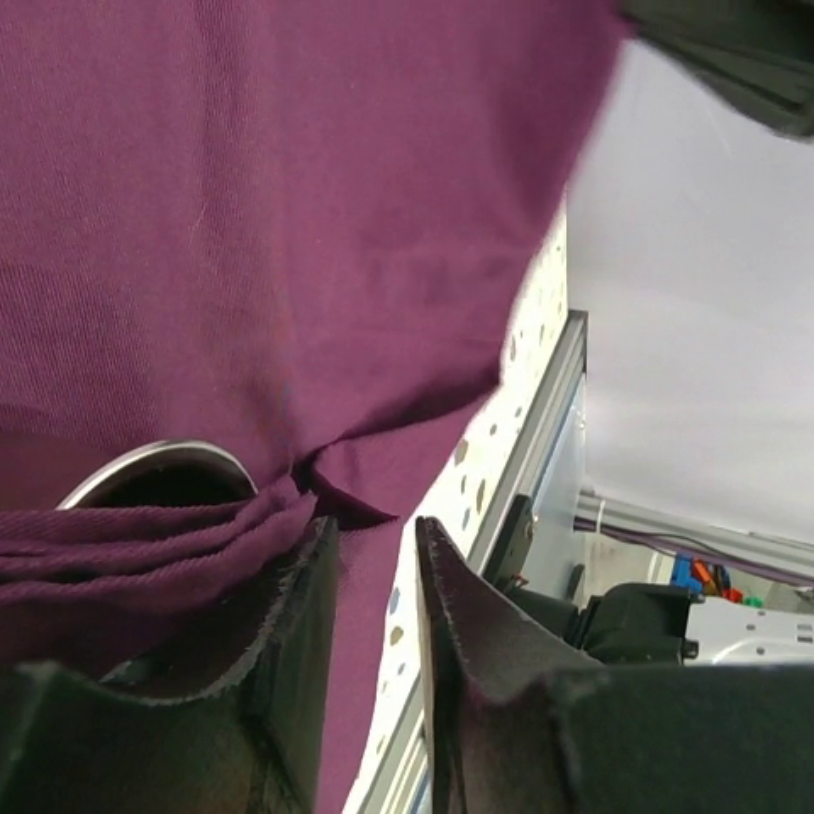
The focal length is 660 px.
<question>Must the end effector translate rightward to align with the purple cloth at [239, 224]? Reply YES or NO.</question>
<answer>NO.</answer>
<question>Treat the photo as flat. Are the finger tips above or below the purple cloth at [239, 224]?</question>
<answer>Below.</answer>
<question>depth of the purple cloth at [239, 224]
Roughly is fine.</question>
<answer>173 millimetres.</answer>
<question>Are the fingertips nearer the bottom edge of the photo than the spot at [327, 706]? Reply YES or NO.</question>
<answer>NO.</answer>
